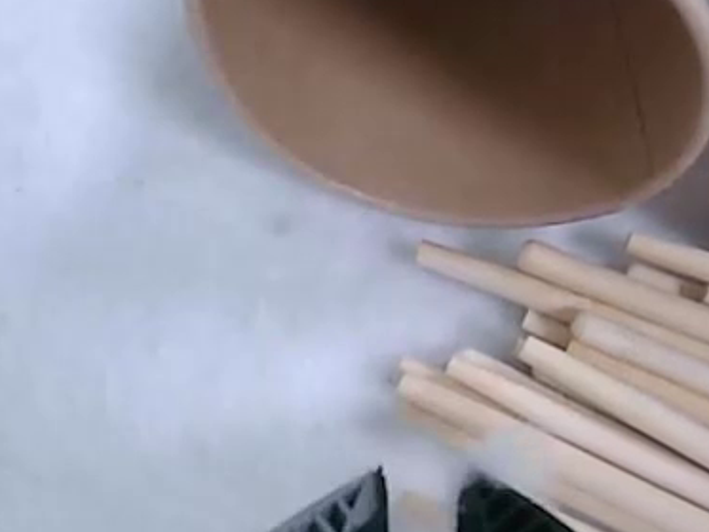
Tell me the distance from the camera to pixel (700, 225). Report lengths in centimeters.
=> approximately 15.6 cm
distance camera pixel (301, 320)
Report lengths in centimeters.
=> approximately 15.4 cm
What's the distance from my viewpoint to pixel (559, 352)? Report lengths in centimeters.
=> approximately 13.6 cm
Find the distance between pixel (331, 59) and the camera. Report lengths in centimeters.
=> approximately 15.3 cm
what depth is pixel (632, 382) at
Report lengths in centimeters.
=> approximately 13.5 cm
Pixel (481, 415) — depth? Report lengths in centimeters.
=> approximately 13.6 cm
How far do you reckon pixel (344, 185) is from pixel (331, 59)? Report lengths in centimeters.
=> approximately 2.2 cm
